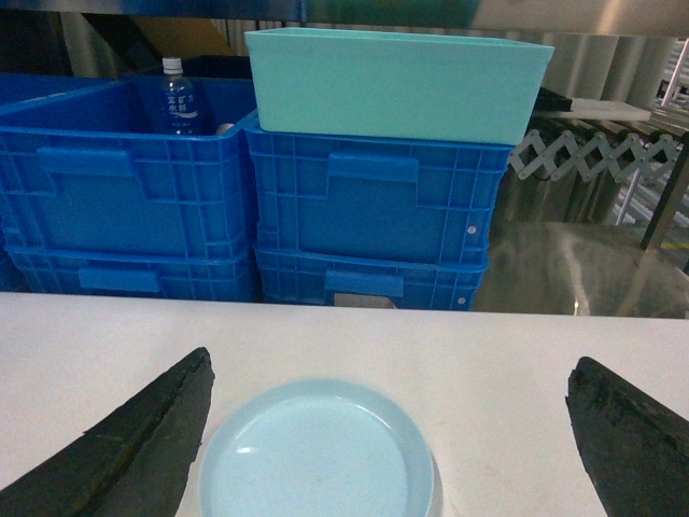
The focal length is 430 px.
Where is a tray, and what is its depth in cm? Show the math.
Pixel: (319, 458)
Opposite edges: (207, 448), (427, 448)
Size in pixels = 427 - 207 = 220 px
Actual size ≈ 18.7 cm
Distance from the camera = focal length * actual size / size in pixels = 430 * 18.7 / 220 = 36.5 cm
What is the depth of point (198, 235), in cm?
53.3
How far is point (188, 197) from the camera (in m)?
0.507
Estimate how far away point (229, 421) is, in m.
0.391
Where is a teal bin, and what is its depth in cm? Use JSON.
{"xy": [392, 85], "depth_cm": 45.7}
